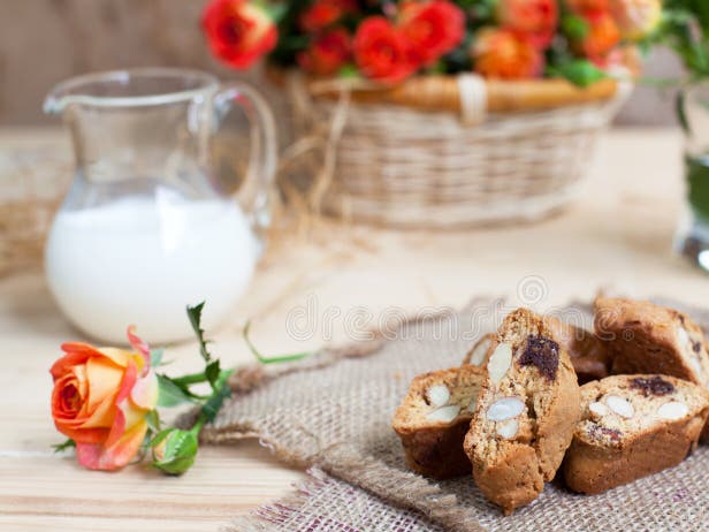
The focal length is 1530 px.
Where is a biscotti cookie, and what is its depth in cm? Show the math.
Position in the image: (521, 412)
Opposite edges: (508, 514), (538, 316)
Span in the image = sqrt((538 - 508)^2 + (514 - 316)^2) = 200 px
True span: about 8.3 cm
Depth = focal length * true span / span in the image = 1530 * 8.3 / 200 = 63.5 cm
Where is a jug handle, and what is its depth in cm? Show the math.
Position in the image: (258, 149)
Opposite edges: (241, 83), (266, 227)
Span in the image = sqrt((266 - 241)^2 + (227 - 83)^2) = 146 px
True span: about 8.2 cm
Depth = focal length * true span / span in the image = 1530 * 8.2 / 146 = 85.9 cm
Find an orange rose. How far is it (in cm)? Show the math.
Position in the image: (104, 401)
Opposite edges: (103, 469), (104, 348)
Span in the image = sqrt((104 - 103)^2 + (469 - 348)^2) = 121 px
True span: about 5.3 cm
Depth = focal length * true span / span in the image = 1530 * 5.3 / 121 = 67.0 cm
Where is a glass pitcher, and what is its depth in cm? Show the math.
Position in the image: (155, 202)
Opposite edges: (123, 342), (172, 68)
Span in the image = sqrt((172 - 123)^2 + (342 - 68)^2) = 278 px
True span: about 14.2 cm
Depth = focal length * true span / span in the image = 1530 * 14.2 / 278 = 78.2 cm
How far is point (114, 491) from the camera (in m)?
0.671
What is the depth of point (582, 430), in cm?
65.0
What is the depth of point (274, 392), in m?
0.730
